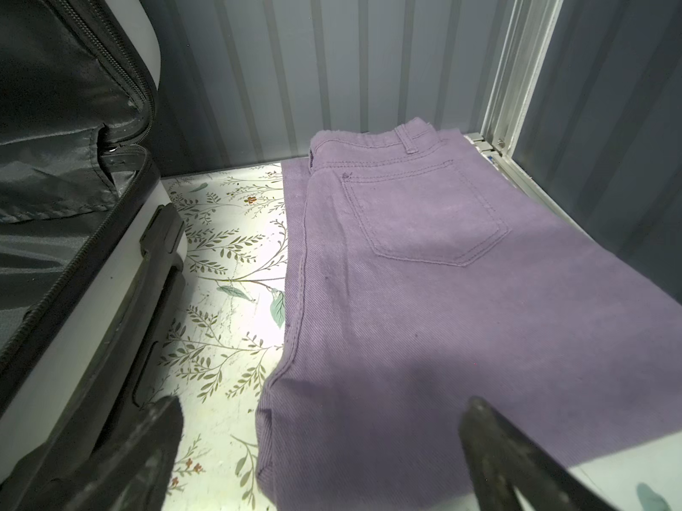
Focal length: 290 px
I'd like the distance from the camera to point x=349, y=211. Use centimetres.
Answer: Depth: 28.6 centimetres.
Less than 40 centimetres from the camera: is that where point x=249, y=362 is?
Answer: yes
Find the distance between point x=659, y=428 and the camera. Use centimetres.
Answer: I'd say 15.8 centimetres.
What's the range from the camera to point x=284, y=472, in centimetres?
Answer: The depth is 14.0 centimetres.
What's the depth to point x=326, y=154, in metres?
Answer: It's 0.339 metres away.
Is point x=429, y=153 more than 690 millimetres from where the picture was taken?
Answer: no
